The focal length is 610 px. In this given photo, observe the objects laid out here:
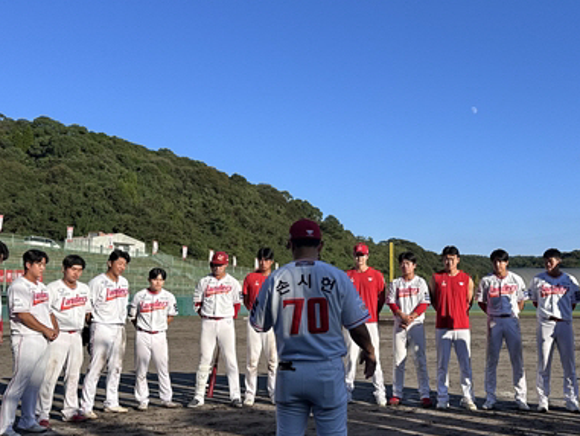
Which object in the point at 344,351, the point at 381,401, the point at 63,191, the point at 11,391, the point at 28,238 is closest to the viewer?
the point at 344,351

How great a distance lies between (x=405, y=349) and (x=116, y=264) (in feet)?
15.4

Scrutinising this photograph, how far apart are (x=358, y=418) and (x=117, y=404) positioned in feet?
11.9

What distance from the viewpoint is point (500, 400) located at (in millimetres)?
9728

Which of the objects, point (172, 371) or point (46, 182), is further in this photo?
point (46, 182)

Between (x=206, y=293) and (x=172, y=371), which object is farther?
(x=172, y=371)

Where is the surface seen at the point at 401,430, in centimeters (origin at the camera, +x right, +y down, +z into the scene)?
(137, 262, 749)

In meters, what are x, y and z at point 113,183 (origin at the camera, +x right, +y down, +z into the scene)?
(-22.46, -4.35, 80.09)

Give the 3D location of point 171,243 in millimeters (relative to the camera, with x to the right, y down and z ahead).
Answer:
(-14257, 3073, 75353)

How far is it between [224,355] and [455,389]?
4.31 metres

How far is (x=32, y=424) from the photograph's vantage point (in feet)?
26.3

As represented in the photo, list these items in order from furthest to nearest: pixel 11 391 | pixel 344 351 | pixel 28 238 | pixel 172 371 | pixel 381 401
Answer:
pixel 28 238
pixel 172 371
pixel 381 401
pixel 11 391
pixel 344 351

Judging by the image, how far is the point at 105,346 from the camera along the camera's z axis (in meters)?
9.18

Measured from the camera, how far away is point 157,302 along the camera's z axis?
9682 millimetres

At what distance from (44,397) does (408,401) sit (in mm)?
5341

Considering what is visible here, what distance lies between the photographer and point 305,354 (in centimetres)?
418

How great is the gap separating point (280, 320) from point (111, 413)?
5.82 m

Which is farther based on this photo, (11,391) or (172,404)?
(172,404)

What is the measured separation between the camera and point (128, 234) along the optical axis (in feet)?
242

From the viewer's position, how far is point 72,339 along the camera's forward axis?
8638mm

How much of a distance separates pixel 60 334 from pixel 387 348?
11.8 m

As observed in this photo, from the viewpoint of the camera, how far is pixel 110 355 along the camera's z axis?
9.25m

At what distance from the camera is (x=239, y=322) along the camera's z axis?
1191 inches
